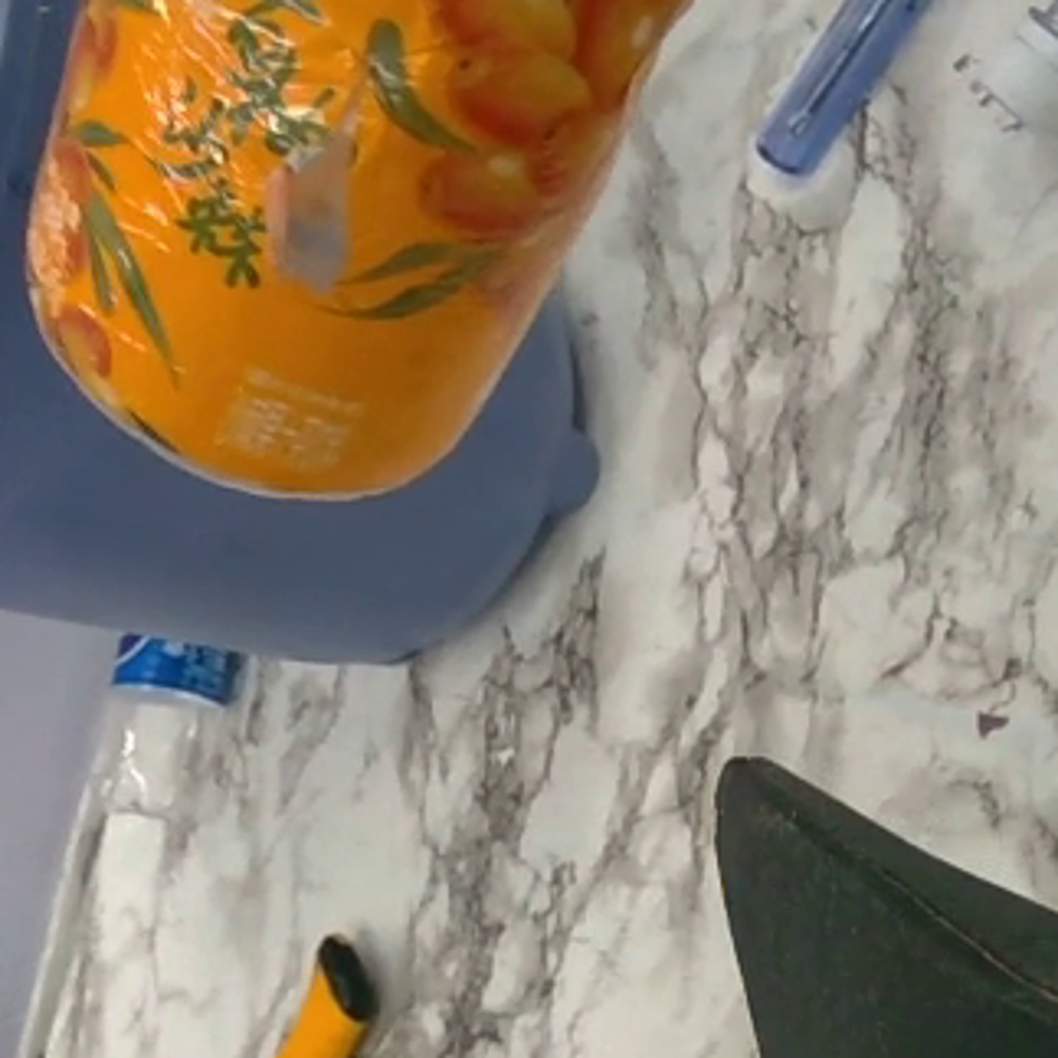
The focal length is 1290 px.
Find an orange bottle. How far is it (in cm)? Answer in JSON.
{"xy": [361, 54], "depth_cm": 11.5}
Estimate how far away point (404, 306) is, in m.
0.134
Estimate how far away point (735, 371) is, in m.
0.475
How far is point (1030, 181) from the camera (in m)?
0.403
